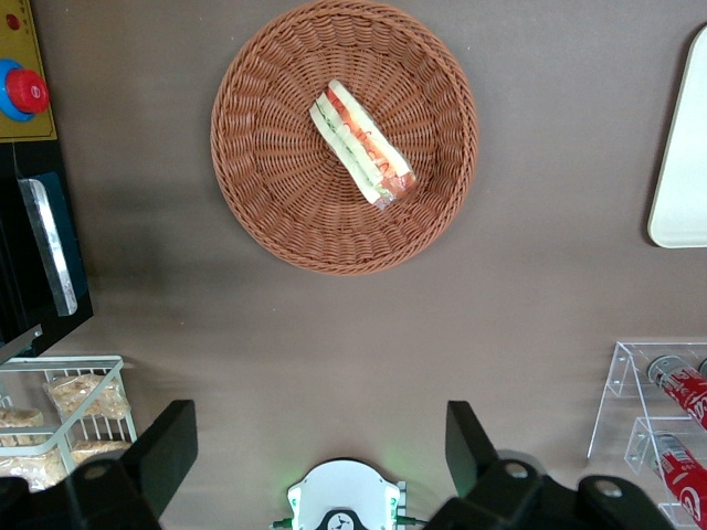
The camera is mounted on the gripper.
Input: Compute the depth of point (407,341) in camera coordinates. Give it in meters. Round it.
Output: 0.61 meters
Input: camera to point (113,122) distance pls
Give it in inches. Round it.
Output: 20 inches
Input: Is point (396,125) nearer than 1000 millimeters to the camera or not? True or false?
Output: true
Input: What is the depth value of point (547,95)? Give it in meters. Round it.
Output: 0.49 meters
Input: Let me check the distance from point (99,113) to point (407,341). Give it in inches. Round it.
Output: 19 inches
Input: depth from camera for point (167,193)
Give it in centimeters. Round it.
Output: 53 centimeters
